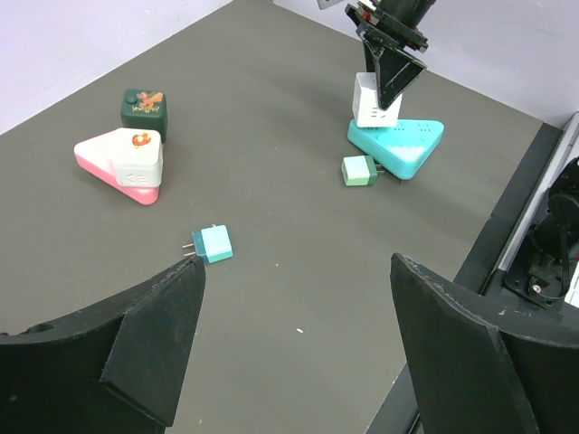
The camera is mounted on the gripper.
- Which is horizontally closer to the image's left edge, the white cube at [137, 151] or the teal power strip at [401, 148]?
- the white cube
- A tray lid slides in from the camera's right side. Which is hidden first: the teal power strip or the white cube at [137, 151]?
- the teal power strip
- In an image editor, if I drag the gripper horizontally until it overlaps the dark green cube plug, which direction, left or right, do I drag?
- left
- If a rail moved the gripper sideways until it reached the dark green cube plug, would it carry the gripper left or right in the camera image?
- left
